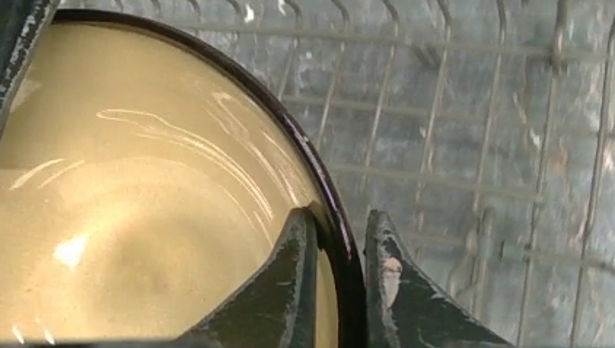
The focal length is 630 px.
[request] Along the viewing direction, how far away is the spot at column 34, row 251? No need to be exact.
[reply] Around 17 centimetres.
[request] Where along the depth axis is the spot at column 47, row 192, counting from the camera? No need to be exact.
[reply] Somewhere near 17 centimetres.
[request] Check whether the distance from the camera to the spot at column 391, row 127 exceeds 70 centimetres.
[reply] no
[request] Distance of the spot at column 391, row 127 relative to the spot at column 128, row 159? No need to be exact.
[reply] About 23 centimetres apart.
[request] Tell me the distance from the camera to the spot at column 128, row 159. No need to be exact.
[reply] That's 17 centimetres.
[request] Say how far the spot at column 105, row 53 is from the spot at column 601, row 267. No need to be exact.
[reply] Looks like 28 centimetres.
